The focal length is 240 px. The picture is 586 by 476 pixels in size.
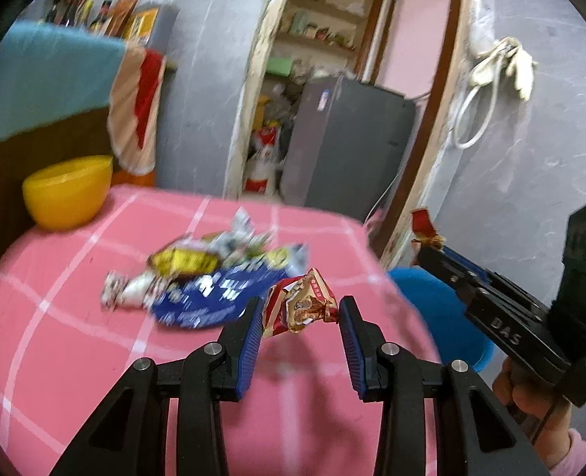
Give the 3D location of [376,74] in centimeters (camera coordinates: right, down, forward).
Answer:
(63.6, -127.1, 146.8)

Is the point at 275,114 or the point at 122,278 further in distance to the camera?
the point at 275,114

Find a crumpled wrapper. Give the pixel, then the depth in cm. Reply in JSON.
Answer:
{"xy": [298, 307], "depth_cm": 12.0}

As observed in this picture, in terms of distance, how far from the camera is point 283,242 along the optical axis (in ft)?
0.995

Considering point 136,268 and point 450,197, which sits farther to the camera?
point 450,197

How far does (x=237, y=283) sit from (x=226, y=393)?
0.135 meters

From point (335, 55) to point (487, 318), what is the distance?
2.177 meters

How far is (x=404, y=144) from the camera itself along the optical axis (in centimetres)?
114.0

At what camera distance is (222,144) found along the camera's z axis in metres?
0.658

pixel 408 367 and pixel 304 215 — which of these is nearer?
pixel 408 367

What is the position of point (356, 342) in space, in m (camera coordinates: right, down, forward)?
(0.023, 0.039, 0.081)

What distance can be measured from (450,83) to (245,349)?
1056 mm

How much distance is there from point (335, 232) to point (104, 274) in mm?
288

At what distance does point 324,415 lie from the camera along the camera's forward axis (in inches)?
4.97

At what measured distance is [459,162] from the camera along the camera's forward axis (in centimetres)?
78.7

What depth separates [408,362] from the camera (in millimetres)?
65

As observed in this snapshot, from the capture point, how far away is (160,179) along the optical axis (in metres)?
0.666

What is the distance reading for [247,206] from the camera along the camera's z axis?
36.5 centimetres
